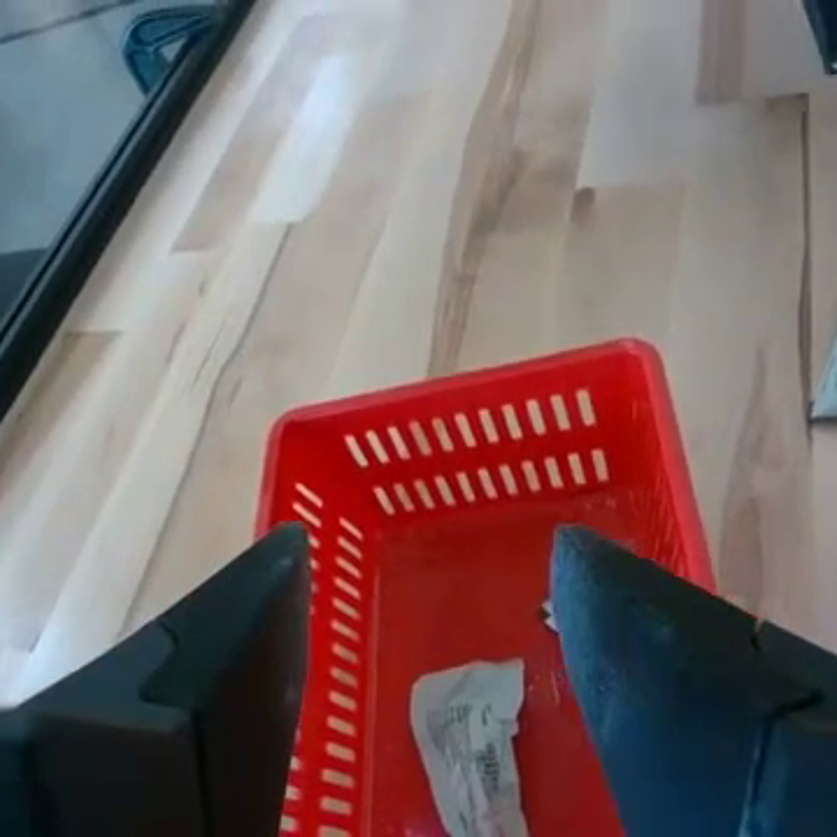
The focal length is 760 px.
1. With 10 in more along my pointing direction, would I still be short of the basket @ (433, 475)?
no
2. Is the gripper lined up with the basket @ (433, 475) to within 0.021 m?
no
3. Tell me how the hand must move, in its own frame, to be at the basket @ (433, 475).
0.4 in to the right, 1.6 in down and 4.8 in forward
